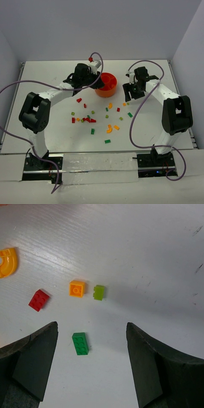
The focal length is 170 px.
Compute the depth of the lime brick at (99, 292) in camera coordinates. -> 193 millimeters
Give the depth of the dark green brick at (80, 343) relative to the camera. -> 225 millimeters
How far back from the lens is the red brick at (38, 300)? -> 207 millimeters
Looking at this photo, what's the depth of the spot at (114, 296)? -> 199 millimeters
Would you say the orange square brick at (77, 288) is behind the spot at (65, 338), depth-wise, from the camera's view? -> no
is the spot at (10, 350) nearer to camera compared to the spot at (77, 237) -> yes
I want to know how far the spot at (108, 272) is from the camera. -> 188 millimeters
